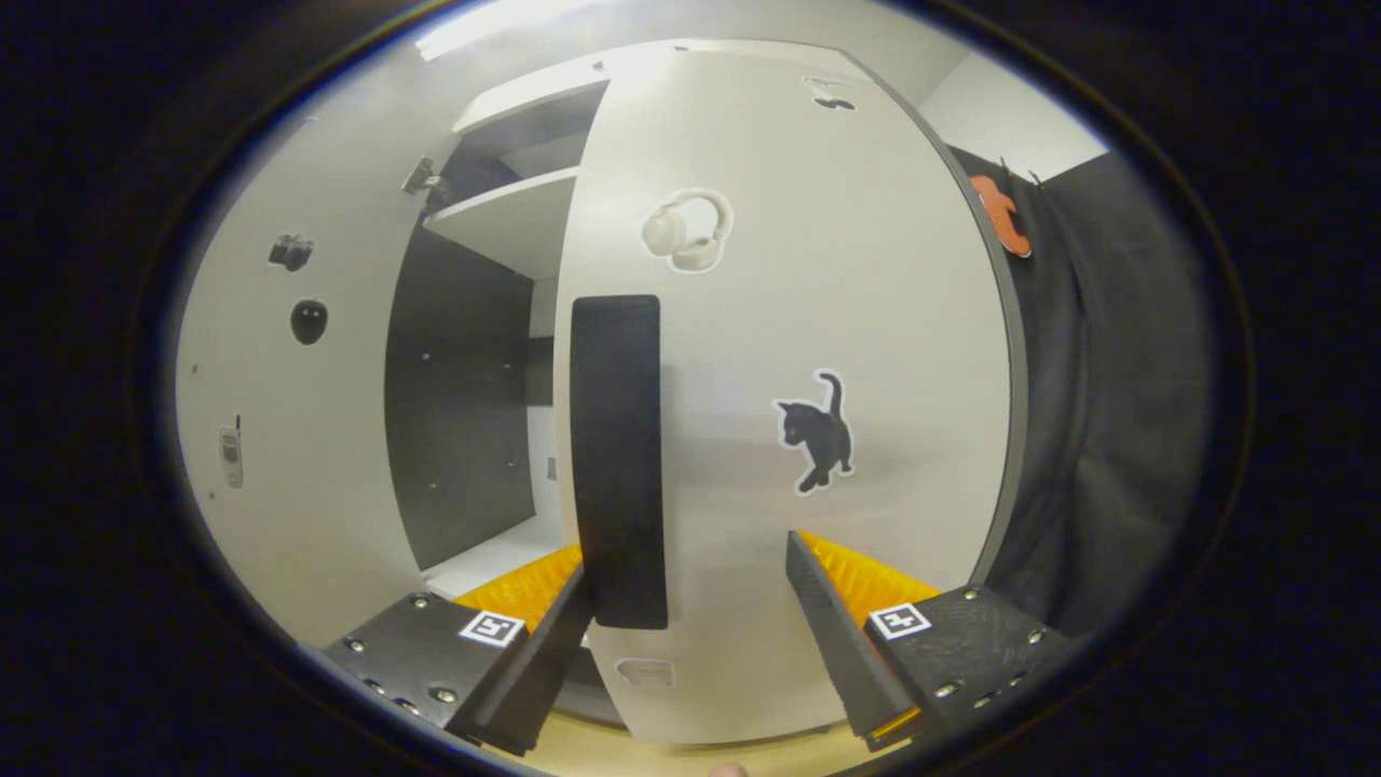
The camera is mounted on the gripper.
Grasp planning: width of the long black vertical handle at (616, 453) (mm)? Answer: about 31 mm
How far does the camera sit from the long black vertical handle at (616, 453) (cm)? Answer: about 11.3 cm
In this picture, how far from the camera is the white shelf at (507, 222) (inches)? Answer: about 11.4 in
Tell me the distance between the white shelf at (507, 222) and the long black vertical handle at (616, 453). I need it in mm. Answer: about 342 mm
